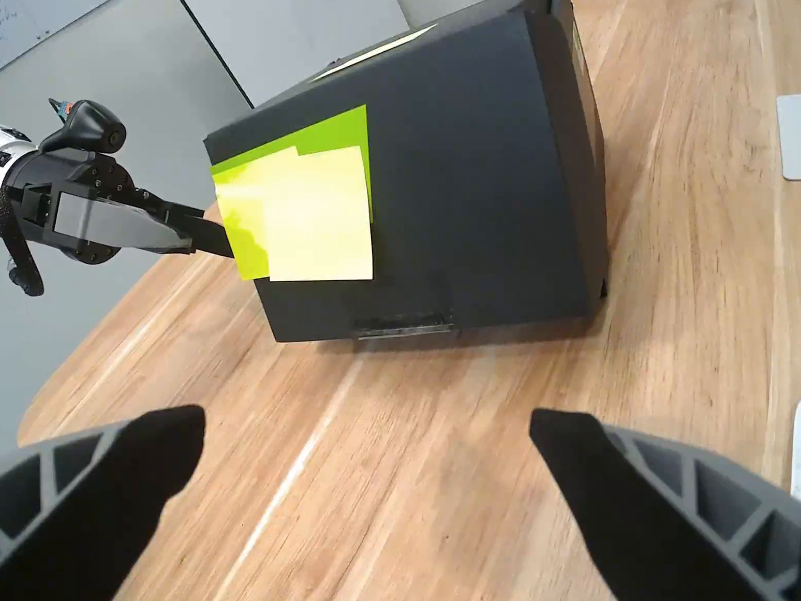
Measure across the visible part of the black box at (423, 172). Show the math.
Physical size: about 16.1 cm
Endpoints: (380, 53), (479, 327)
Size in the image = sqrt((479 - 380)^2 + (327 - 53)^2) = 291 px
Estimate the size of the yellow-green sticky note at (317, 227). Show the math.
Physical size: about 7.6 cm
Endpoints: (313, 153), (320, 280)
Size in the image = sqrt((320 - 313)^2 + (280 - 153)^2) = 127 px
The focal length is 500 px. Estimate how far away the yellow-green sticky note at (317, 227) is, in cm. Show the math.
Depth = focal length * physical size / size in the image = 500 * 7.6 / 127 = 29.9 cm
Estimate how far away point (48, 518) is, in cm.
6.3
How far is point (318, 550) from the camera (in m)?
0.29
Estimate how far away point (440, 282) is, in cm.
29.4
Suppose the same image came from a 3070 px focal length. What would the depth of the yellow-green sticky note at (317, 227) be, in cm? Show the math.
Depth = focal length * physical size / size in the image = 3070 * 7.6 / 127 = 183.7 cm
